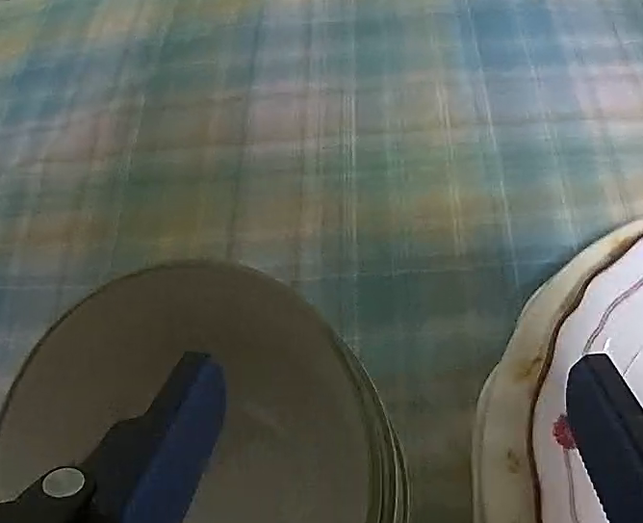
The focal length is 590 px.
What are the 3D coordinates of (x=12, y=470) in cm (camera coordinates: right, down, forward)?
(-9.9, 6.7, 16.1)

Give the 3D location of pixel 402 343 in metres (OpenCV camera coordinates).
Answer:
(0.035, 0.036, 0.254)

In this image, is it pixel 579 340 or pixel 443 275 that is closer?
pixel 579 340

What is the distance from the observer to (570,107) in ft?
0.967

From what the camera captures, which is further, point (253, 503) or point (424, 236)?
point (424, 236)

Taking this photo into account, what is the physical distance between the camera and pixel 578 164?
0.278 metres

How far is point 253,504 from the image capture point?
14.4 cm

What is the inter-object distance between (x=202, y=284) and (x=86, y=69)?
0.274 meters

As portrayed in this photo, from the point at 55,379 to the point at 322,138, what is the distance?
0.628 feet

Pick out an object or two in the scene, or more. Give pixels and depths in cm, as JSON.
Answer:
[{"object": "bowl", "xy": [283, 417], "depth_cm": 14.9}]

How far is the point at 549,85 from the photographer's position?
0.996ft

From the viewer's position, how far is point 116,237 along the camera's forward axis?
303 mm

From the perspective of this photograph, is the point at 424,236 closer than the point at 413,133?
Yes

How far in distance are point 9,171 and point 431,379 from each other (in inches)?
11.19

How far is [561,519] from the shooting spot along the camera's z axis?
0.547 ft

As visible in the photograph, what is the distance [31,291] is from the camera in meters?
0.297

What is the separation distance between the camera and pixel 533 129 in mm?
292

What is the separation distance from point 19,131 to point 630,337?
1.222 ft
